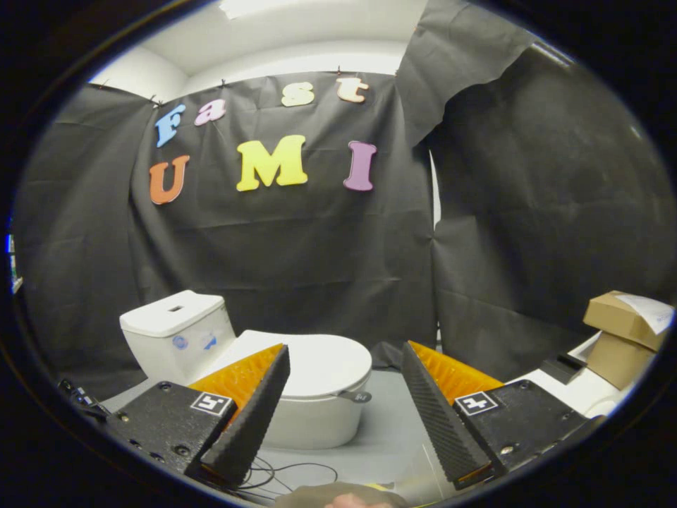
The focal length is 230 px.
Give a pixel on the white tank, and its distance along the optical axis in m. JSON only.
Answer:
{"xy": [177, 335], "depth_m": 0.420}

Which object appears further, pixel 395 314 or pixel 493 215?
pixel 395 314

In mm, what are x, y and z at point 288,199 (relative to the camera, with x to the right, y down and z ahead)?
(-260, -321, 1119)

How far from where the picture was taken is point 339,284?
1.19 meters

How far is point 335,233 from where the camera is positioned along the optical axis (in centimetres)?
115.9

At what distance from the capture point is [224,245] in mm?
1149

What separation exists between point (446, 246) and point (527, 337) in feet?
1.90

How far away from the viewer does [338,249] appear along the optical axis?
45.99 inches

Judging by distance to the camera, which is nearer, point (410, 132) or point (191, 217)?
point (410, 132)

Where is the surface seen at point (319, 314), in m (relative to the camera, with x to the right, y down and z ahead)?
(-0.105, 0.378, 1.205)

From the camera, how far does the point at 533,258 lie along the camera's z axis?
1.425 ft

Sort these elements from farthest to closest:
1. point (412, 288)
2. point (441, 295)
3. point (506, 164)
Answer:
1. point (412, 288)
2. point (441, 295)
3. point (506, 164)

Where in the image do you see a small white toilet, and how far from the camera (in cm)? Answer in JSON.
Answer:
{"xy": [307, 409], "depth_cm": 37.4}

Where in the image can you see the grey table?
(385,430)

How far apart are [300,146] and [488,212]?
979mm

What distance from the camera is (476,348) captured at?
0.64 metres

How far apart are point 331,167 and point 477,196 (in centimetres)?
74.9

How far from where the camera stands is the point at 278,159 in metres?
1.08

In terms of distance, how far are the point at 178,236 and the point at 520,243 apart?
1630mm

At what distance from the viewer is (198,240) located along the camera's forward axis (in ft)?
3.76
